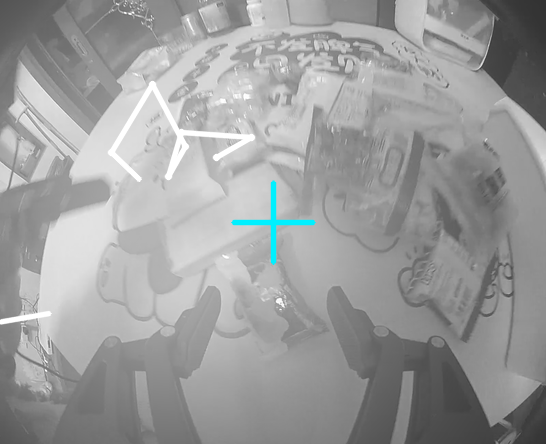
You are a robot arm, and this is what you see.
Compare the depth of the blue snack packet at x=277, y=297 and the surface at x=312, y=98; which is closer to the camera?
blue snack packet at x=277, y=297
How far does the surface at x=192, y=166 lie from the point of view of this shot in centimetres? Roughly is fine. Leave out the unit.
17
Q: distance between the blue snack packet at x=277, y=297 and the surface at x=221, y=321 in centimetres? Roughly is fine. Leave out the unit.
5
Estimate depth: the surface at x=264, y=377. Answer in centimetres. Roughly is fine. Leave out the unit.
13
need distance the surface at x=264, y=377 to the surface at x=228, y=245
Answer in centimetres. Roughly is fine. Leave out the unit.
10
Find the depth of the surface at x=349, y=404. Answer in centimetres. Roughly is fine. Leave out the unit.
11
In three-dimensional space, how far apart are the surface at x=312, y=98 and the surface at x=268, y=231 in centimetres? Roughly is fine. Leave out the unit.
12
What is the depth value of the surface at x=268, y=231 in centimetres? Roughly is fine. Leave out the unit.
16
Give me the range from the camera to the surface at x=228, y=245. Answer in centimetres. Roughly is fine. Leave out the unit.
15
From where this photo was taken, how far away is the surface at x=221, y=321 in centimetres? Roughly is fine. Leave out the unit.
15
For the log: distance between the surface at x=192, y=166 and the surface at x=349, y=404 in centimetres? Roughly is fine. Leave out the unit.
23
